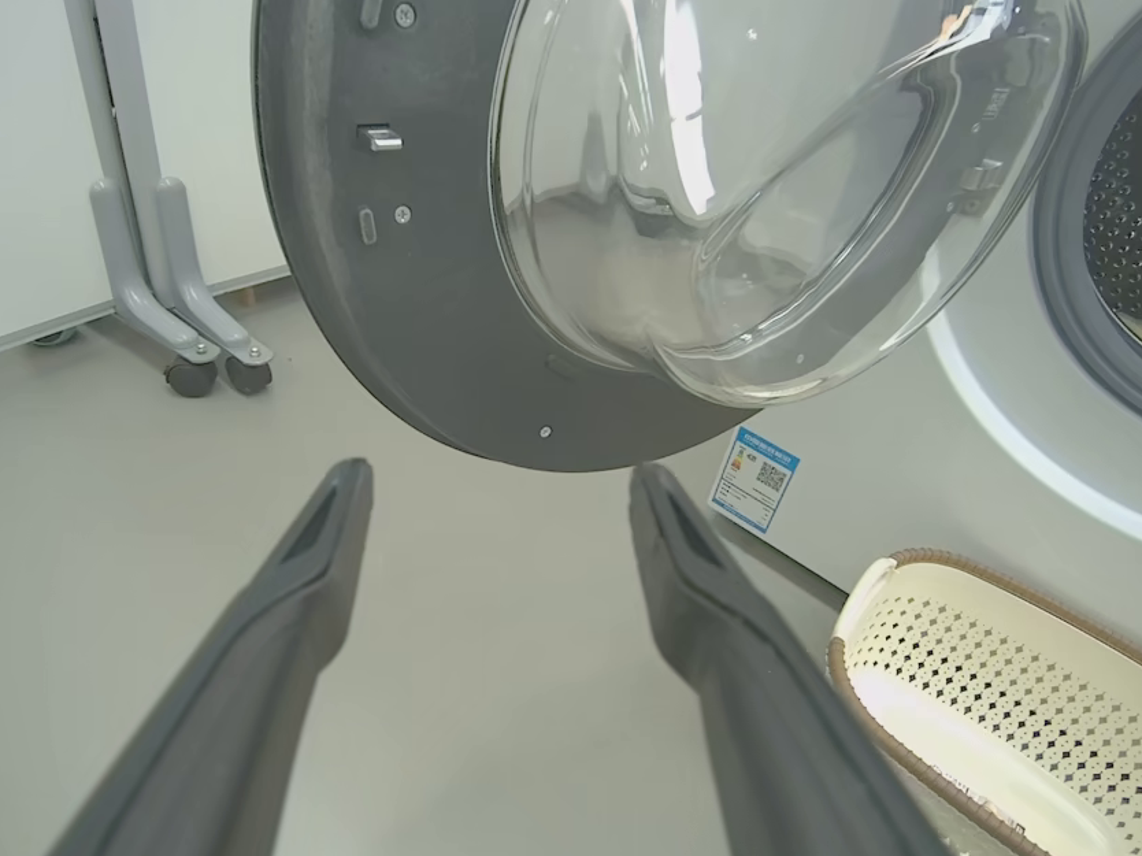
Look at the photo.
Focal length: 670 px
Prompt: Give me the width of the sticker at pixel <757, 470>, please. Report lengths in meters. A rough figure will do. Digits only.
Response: 0.06

